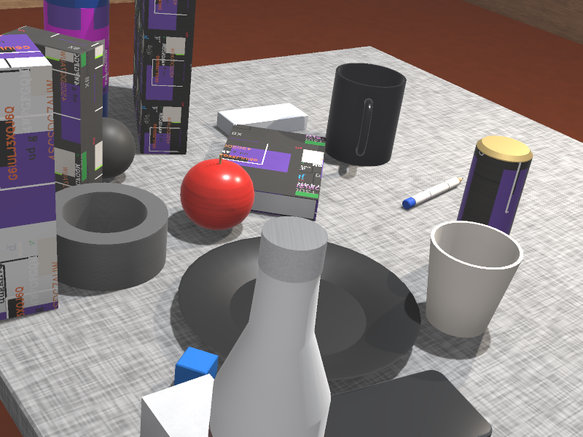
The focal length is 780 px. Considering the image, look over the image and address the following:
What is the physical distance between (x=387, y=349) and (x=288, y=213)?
9.69 inches

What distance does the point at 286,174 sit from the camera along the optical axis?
873 mm

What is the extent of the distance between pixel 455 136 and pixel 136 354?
2.106 ft

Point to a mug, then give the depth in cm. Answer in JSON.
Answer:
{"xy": [364, 113], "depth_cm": 91.6}

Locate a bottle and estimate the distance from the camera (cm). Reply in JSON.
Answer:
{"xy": [278, 343], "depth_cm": 36.2}

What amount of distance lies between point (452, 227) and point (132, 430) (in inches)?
13.10

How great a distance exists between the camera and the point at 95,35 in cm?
92.7

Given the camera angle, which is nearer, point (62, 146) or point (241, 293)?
point (241, 293)

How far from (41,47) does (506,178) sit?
439 millimetres

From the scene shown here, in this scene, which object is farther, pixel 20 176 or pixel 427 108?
pixel 427 108

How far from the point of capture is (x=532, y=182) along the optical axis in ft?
3.281

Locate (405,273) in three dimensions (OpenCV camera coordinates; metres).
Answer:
(0.112, 0.054, 0.772)

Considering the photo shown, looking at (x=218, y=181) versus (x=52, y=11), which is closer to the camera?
(x=218, y=181)

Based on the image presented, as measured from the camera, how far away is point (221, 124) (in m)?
1.019

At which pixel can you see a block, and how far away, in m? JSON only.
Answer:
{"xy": [194, 365], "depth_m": 0.577}

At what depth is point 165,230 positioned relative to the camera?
0.711 meters

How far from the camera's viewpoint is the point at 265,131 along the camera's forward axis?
97.2 centimetres

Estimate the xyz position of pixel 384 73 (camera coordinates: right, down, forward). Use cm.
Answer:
(11.9, -18.5, 100.2)

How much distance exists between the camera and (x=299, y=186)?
2.790 ft

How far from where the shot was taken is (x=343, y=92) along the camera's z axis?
0.948 meters
